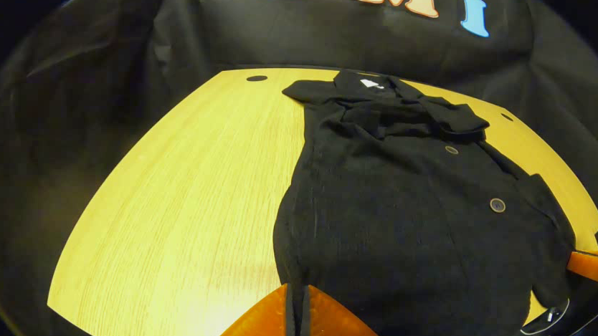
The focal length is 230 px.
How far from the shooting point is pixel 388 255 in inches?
6.26

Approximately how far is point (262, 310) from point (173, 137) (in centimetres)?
30.6

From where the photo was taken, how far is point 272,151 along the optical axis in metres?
0.276

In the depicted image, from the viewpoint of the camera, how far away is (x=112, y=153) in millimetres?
487

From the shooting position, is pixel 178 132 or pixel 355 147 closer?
pixel 355 147

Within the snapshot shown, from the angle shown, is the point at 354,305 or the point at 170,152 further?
the point at 170,152

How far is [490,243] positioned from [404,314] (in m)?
0.132

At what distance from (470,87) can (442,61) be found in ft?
0.605

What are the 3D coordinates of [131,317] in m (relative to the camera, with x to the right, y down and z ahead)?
(-0.137, 0.128, 0.103)

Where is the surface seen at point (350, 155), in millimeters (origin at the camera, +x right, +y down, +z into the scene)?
(59, -17, 258)

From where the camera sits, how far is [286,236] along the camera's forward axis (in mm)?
177

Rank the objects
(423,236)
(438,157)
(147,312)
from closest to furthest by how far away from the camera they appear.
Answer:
(147,312) → (423,236) → (438,157)

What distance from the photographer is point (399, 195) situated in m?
0.211

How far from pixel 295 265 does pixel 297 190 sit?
85 millimetres

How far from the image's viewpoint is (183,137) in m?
0.308

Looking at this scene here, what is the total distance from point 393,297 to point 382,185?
0.128m

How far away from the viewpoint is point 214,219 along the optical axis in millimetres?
192

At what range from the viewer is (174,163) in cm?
25.6

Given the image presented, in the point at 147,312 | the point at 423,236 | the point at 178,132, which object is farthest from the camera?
the point at 178,132

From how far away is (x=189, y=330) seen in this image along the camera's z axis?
10.8 centimetres

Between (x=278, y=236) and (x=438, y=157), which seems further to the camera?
(x=438, y=157)

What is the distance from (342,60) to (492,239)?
0.802 metres

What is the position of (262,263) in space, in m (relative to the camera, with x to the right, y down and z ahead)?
(-0.029, 0.084, 0.161)
